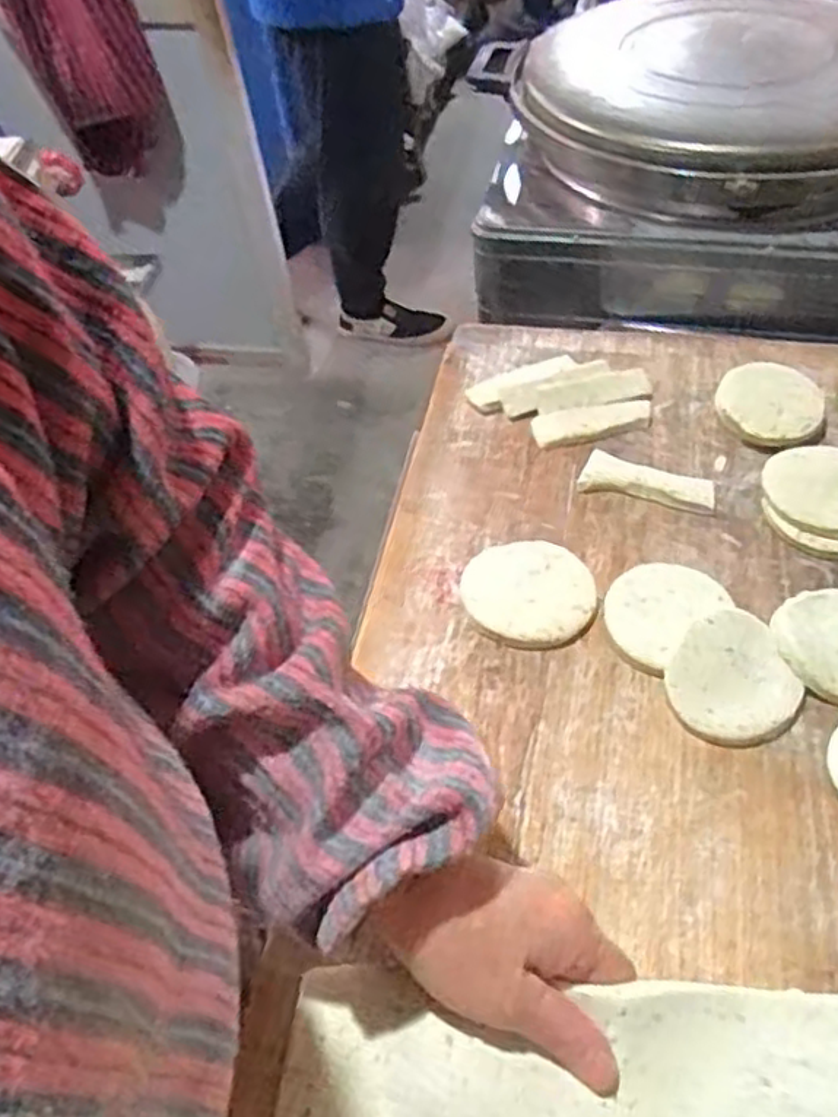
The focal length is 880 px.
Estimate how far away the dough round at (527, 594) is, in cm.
53.2
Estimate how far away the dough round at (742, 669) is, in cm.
48.4
